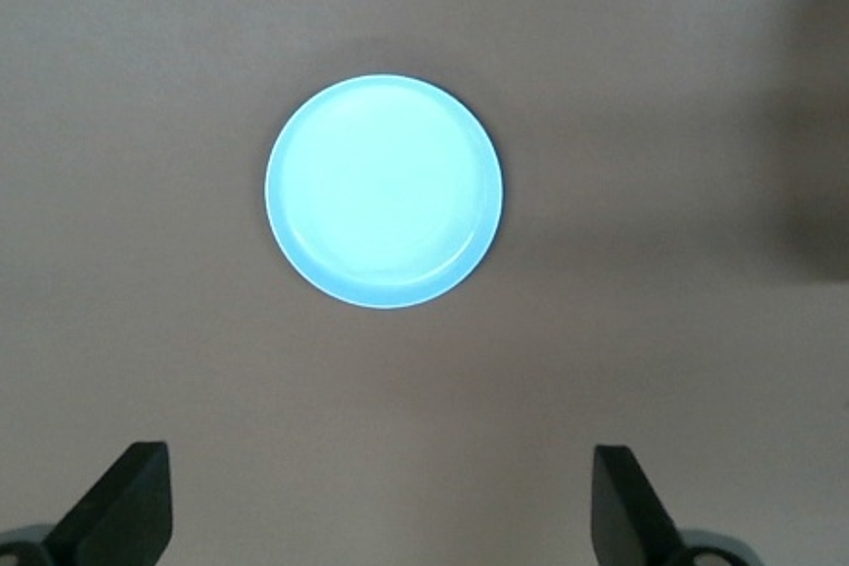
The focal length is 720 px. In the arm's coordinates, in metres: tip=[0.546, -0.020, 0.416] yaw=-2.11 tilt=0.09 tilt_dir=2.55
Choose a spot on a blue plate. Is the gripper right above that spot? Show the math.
Blue plate: pixel (381, 191)
Spot straight below the gripper: (415, 201)
Offset right in the image ≈ -0.028 m
Offset up in the image ≈ 0.009 m
Image right, in the arm's axes = (cos(yaw), sin(yaw)) = (cos(-2.11), sin(-2.11)) = (-0.513, -0.858)
Image up, in the arm's axes = (-sin(yaw), cos(yaw)) = (0.858, -0.513)
Move = offset right × image right + offset up × image up = -0.028 × (-0.513, -0.858) + 0.009 × (0.858, -0.513) = (0.022, 0.019) m
Goal = tip + move = (0.546, -0.020) + (0.022, 0.019) = (0.568, -0.001) m
Distance to move = √(0.022² + 0.019²) = 0.029 m
Lined up (within 0.02 m)? 0.029 ≥ 0.02, so no
